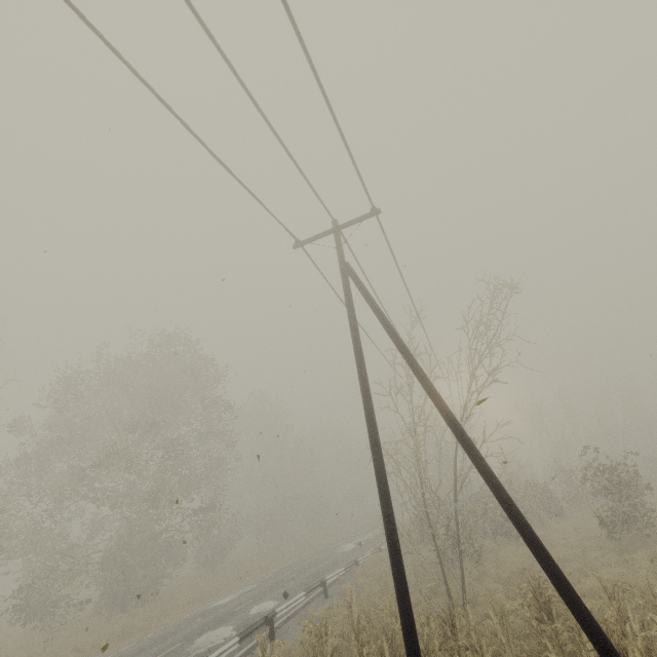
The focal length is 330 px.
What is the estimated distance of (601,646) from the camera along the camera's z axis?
5094 millimetres

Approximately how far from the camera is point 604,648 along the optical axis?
5.07 metres

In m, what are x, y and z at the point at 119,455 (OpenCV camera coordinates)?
(-11.28, 6.84, 17.73)

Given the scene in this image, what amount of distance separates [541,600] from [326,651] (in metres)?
5.69

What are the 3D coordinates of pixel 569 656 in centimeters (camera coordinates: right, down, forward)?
(566, 771, 772)

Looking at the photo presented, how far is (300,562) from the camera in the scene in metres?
26.3

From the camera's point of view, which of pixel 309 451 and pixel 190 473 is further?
pixel 309 451

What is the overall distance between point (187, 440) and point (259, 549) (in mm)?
22767

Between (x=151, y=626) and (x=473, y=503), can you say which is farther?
(x=473, y=503)

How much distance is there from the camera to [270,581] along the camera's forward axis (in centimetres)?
2159

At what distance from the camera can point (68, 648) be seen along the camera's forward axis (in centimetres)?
1614

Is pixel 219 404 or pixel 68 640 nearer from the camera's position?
pixel 68 640

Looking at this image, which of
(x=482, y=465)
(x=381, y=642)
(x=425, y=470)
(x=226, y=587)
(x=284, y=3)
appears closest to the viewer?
(x=284, y=3)

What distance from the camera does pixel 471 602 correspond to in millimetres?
12305

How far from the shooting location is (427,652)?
323 inches

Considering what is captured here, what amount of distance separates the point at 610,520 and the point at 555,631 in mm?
10101

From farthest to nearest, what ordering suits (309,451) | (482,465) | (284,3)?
(309,451) → (482,465) → (284,3)

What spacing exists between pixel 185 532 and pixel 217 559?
1038 cm
